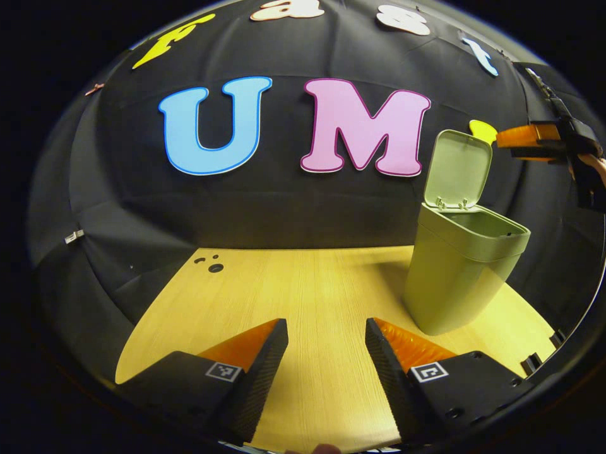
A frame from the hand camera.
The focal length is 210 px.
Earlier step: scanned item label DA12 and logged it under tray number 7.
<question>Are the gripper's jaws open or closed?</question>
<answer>They are open.</answer>
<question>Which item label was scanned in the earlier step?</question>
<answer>The item label scanned was DA12.</answer>
<question>depth of the spot at x=346, y=318
[metres] Return JSON.</question>
<answer>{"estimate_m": 0.409}</answer>
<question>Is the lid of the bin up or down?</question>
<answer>The bin's lid is up, leaving it open.</answer>
<question>Pick the farther one: the green bin @ x=459, y=265 or the spot at x=183, y=154. Return JSON.</question>
<answer>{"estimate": "spot at x=183, y=154"}</answer>
<question>Compute the depth of the spot at x=223, y=229 in camera coordinates. [metres] Return JSON.</question>
<answer>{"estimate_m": 0.616}</answer>
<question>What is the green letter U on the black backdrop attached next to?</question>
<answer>The letter U is actually blue, and it is next to a pink letter M.</answer>
